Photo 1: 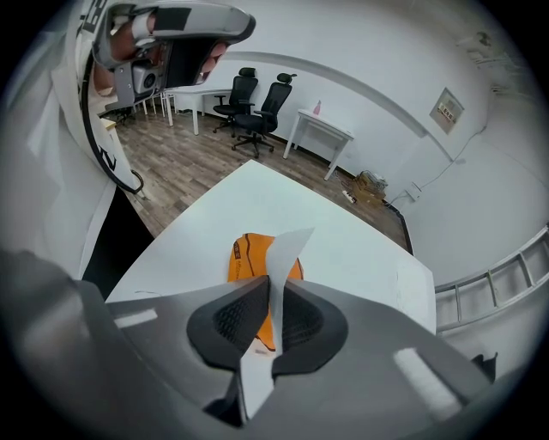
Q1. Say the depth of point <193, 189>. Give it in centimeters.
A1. 118.9

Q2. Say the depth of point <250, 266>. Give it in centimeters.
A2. 16.4

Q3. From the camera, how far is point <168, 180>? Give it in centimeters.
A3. 118.2

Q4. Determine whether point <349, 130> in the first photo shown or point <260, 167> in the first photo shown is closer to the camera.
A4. point <260, 167> in the first photo shown

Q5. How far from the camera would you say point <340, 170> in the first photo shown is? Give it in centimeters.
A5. 194.1

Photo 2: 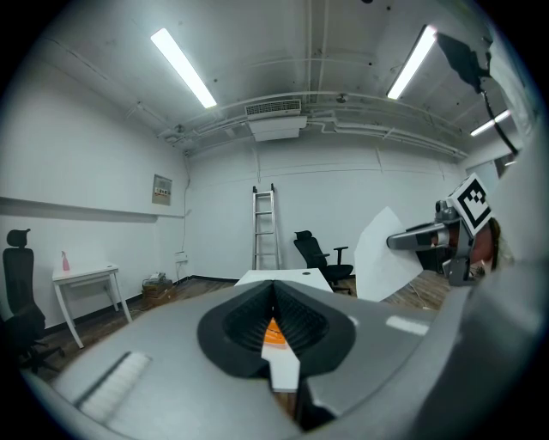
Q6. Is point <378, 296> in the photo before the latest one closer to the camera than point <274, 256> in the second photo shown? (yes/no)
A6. yes

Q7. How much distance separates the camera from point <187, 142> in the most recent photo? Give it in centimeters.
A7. 206.1

